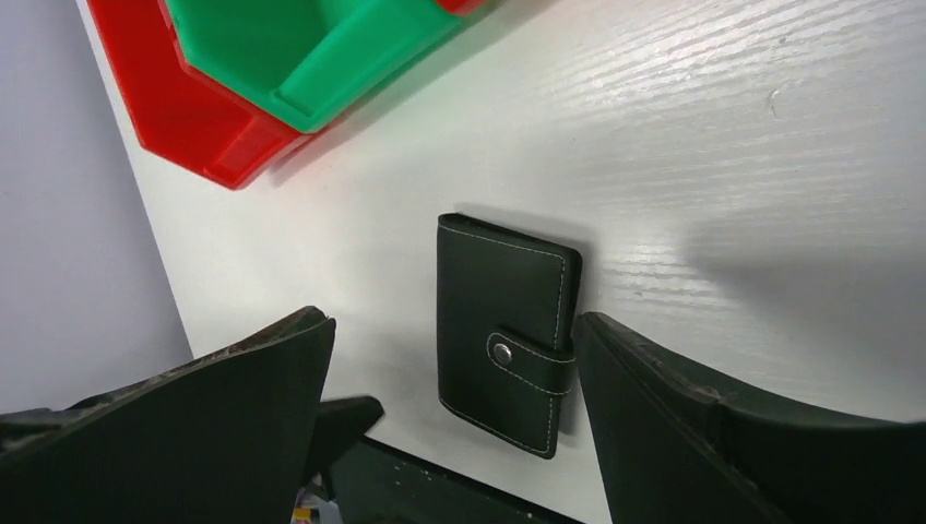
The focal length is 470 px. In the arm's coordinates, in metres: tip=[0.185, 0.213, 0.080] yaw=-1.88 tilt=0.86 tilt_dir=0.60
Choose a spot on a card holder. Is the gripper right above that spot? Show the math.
Card holder: pixel (509, 273)
Going straight down, the gripper lands at: (553, 264)
Offset right in the picture ≈ -0.020 m
Offset up in the picture ≈ -0.010 m
Picture right, in the arm's axes = (cos(yaw), sin(yaw)) = (cos(-1.88), sin(-1.88)) = (-0.304, -0.953)
Picture up, in the arm's axes = (-sin(yaw), cos(yaw)) = (0.953, -0.304)
Move = offset right · picture right + offset up · picture up = -0.020 · (-0.304, -0.953) + (-0.010) · (0.953, -0.304) = (-0.003, 0.022) m
Target = tip + move = (0.185, 0.213) + (-0.003, 0.022) = (0.182, 0.235) m
Length of the move = √((-0.003)² + 0.022²) = 0.022 m
Lined up (within 0.02 m)? 0.022 ≥ 0.02, so no
